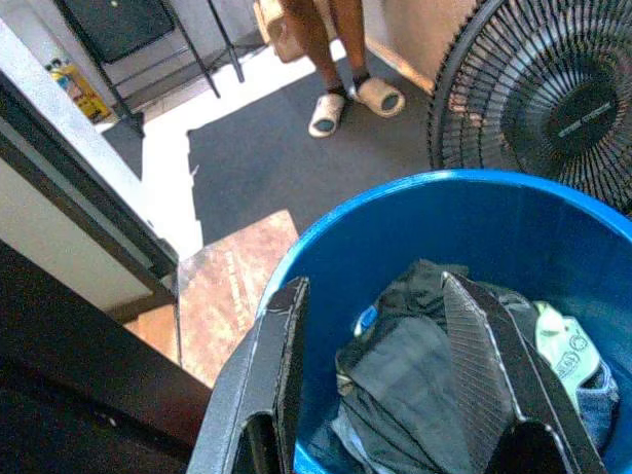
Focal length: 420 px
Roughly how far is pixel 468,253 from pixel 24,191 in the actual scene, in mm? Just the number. 892
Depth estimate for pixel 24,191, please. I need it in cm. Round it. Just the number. 89
